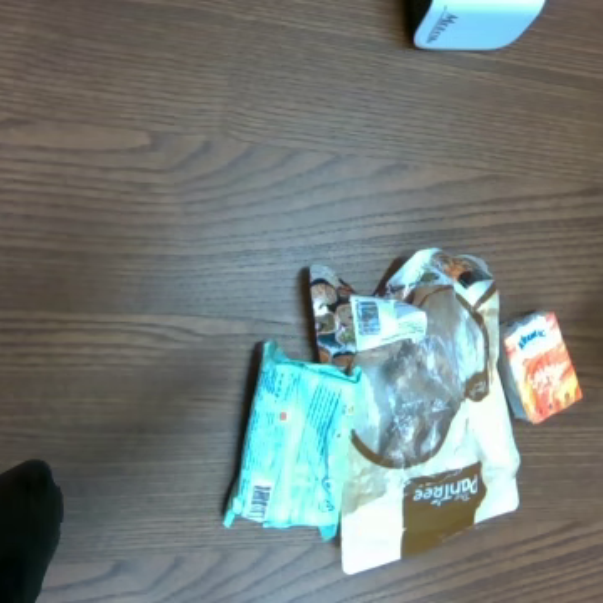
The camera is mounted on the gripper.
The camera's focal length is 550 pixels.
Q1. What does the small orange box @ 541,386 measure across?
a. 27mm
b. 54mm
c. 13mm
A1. b

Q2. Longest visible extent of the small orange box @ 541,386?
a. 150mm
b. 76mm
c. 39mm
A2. b

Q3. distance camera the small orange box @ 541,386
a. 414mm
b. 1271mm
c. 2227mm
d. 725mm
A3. a

